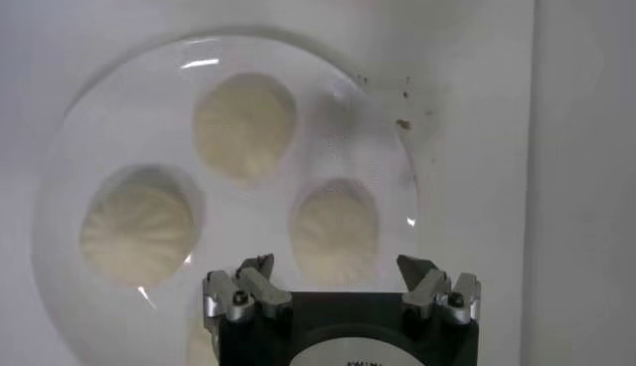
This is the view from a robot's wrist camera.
For the baozi near (336, 229) and the surface at (126, 74), how much farther from the camera is the first? 6.0 centimeters
Can you estimate how far the surface at (32, 334) is from the baozi near (336, 229)? 26.8 centimeters
How far is the surface at (275, 64) from me, looking through this camera? 28.3 centimeters
How far are the surface at (126, 74) and the surface at (65, 261) from each other? 15.4 centimeters
distance from camera to the surface at (65, 261)? 25.3 centimeters
Distance of the surface at (187, 195) from the lens? 28.3 centimeters
If I'm looking through this camera, how far away is the surface at (32, 334)? 26.4 centimeters
What is the depth value of the surface at (131, 297)? 27.3 centimeters
